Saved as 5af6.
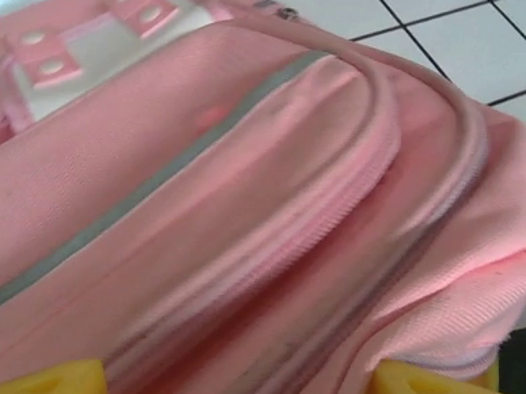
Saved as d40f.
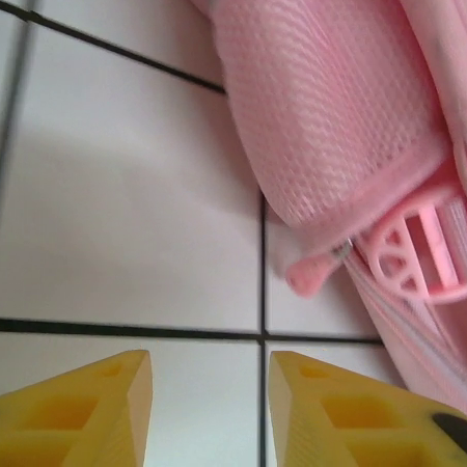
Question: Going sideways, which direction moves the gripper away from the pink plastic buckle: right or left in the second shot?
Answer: Left.

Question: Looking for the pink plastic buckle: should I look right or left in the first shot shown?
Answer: Left.

